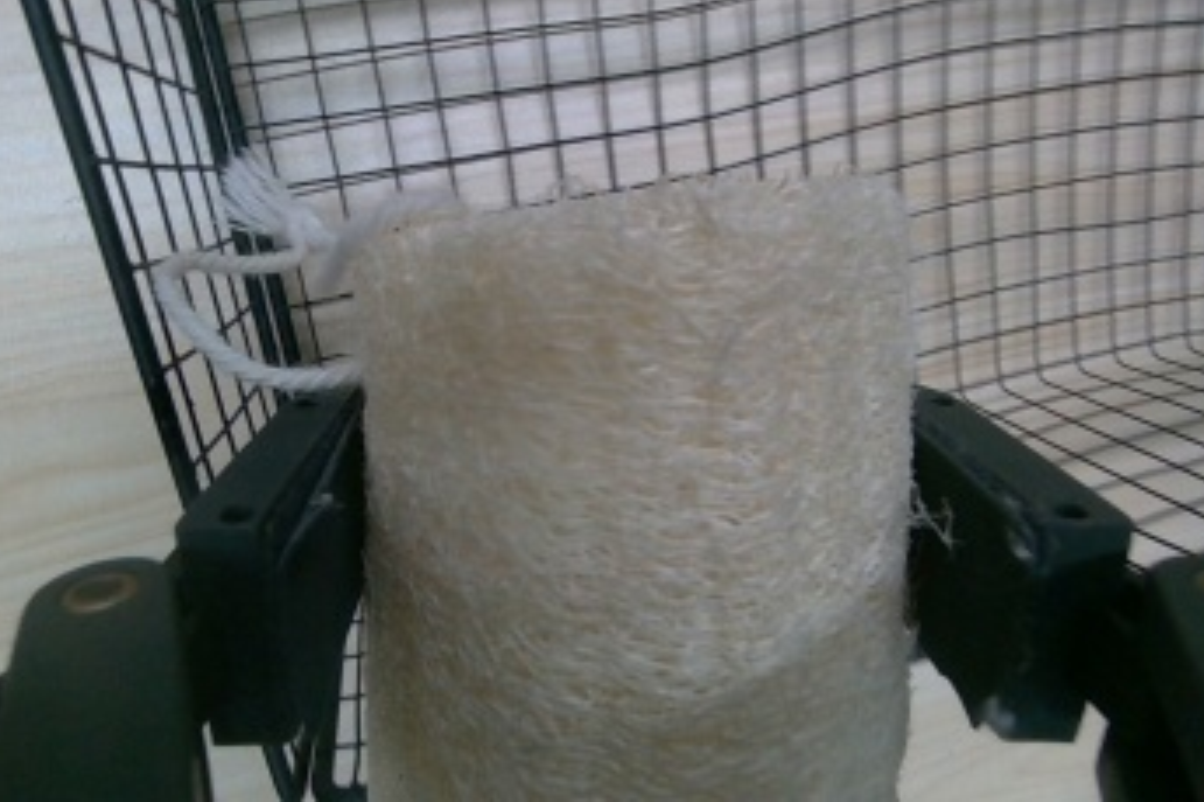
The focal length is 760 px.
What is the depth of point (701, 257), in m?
0.063
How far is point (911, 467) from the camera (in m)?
0.081
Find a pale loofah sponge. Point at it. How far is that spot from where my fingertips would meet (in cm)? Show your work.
Where the fingertips would meet: pixel (607, 432), depth: about 11.4 cm
Pale loofah sponge: pixel (638, 351), depth: about 6.4 cm
Ahead = object depth - fingertip depth = 6.4 - 11.4 = -5.0 cm
Right of the fingertips: about -0.2 cm
Down from the fingertips: about -1.0 cm
Total distance = sqrt(ahead^2 + right^2 + down^2) = sqrt((-5.0)^2 + (-0.2)^2 + (-1.0)^2) = 5.1 cm
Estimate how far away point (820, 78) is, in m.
0.189
